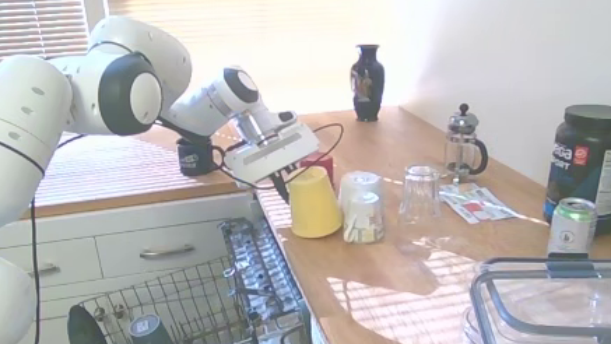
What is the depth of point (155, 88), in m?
0.875
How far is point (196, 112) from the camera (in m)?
1.094
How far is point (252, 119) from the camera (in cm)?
114.9
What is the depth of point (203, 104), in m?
1.086
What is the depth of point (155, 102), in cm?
92.4
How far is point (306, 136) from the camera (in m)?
1.179
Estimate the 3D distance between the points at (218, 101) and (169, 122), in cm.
10.6
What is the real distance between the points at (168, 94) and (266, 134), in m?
0.296
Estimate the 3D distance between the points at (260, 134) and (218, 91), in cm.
13.3
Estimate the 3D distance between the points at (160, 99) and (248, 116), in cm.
27.1
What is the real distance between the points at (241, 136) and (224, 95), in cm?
12.5
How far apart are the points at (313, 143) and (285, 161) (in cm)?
7.5
